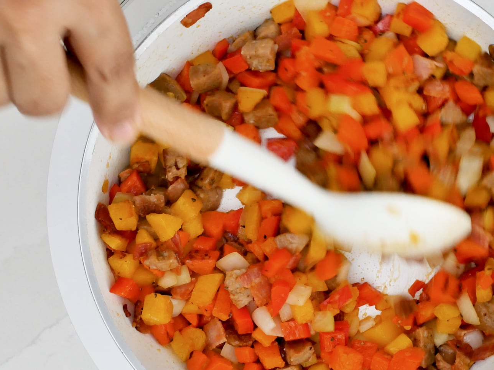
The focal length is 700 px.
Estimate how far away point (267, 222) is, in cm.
42.0
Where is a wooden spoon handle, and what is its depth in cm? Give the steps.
Location: (166, 119)
Edge pixels: (68, 67), (219, 146)
Apparent span = sqrt((219 - 68)^2 + (146 - 67)^2) = 170 px
Actual span ≈ 7.7 cm
Distance from the camera = focal length * actual span / apparent span = 700 * 7.7 / 170 = 31.7 cm
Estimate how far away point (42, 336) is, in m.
0.443
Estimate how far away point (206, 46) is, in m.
0.423
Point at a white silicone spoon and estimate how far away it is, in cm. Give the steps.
Location: (298, 191)
Edge pixels: (71, 82), (454, 244)
Apparent span = sqrt((454 - 71)^2 + (244 - 82)^2) = 416 px
Actual span ≈ 23.1 cm
Distance from the camera = focal length * actual span / apparent span = 700 * 23.1 / 416 = 38.9 cm
